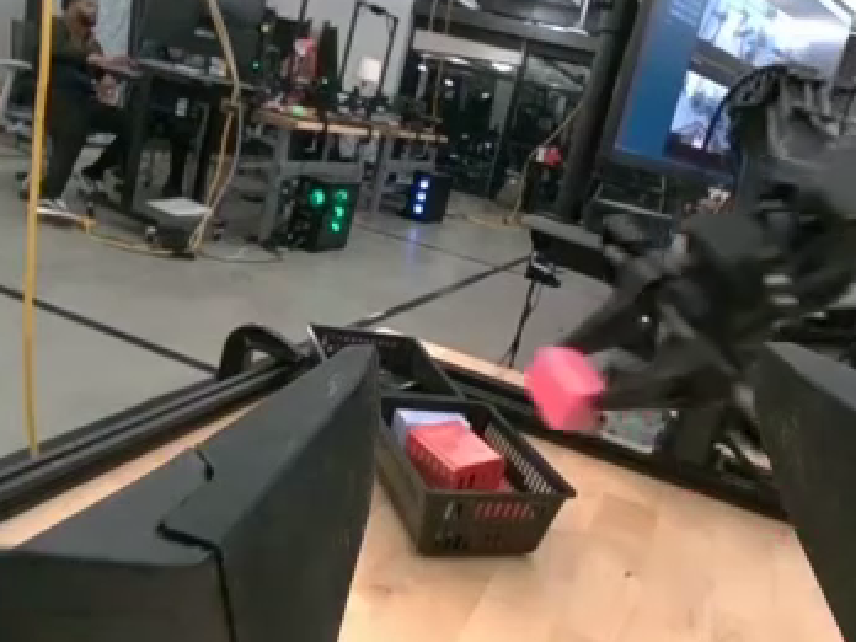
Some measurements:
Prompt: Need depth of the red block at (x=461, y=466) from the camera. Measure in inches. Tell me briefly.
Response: The red block at (x=461, y=466) sits 21in from the camera.

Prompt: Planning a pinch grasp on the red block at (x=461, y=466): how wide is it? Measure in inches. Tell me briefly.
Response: The physical width of the red block at (x=461, y=466) comes out to 3in.

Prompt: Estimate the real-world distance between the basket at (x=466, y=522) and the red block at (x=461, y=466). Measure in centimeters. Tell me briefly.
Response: A string stretched from the basket at (x=466, y=522) to the red block at (x=461, y=466) would measure 4cm.

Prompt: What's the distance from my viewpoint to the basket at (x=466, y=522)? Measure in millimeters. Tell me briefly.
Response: The basket at (x=466, y=522) sits 512mm from the camera.

